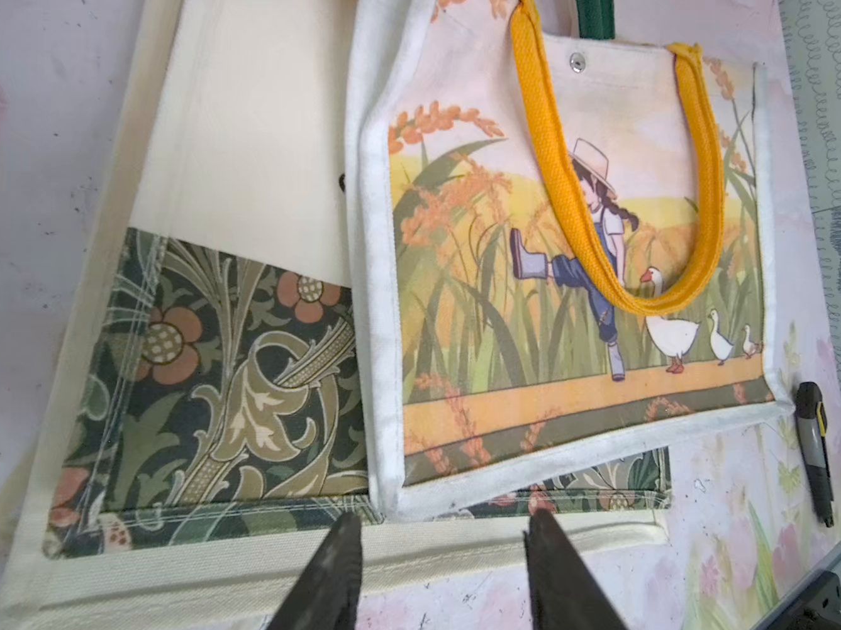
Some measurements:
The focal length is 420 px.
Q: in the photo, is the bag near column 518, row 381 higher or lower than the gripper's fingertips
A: higher
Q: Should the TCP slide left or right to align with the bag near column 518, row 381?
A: right
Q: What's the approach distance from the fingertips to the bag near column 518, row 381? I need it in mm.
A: 118
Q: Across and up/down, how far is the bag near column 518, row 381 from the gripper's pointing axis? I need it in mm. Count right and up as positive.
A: (38, -50)
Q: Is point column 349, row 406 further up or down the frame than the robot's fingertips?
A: up
